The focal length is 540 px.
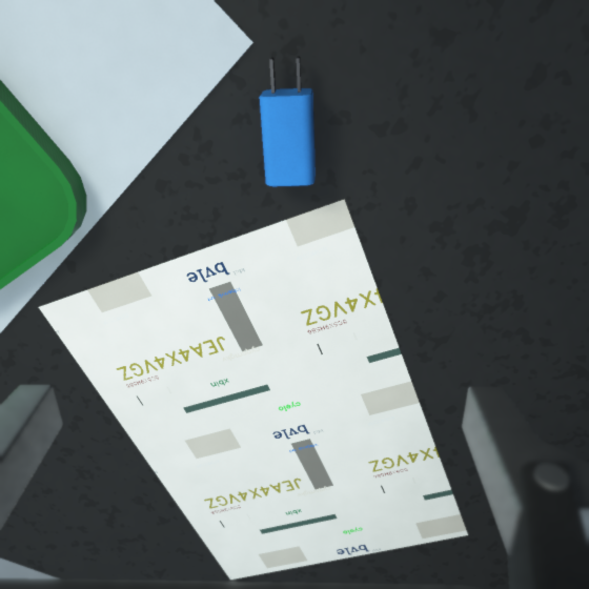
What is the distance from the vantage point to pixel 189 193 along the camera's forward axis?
1.016 feet

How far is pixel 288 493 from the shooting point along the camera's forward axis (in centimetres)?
42.4

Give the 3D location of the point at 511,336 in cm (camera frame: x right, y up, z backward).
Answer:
(13.6, -2.6, -34.1)

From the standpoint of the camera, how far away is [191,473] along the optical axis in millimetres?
421

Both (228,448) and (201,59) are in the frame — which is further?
(228,448)

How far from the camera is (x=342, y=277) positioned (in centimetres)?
32.9

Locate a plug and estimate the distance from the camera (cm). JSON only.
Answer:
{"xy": [288, 133], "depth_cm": 26.6}

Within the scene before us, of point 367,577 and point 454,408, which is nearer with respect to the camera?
point 454,408

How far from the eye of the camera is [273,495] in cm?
42.6

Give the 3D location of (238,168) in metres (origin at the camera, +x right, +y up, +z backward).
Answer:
(-0.031, 0.069, -0.301)

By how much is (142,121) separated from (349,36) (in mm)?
116

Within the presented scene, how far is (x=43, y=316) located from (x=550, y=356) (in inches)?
12.95

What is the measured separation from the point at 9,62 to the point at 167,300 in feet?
0.51

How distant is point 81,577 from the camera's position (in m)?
0.50

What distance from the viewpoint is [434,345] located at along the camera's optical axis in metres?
0.35

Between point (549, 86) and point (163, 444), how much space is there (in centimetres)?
34.0

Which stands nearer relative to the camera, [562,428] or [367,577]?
[562,428]

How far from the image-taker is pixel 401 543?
0.44 m
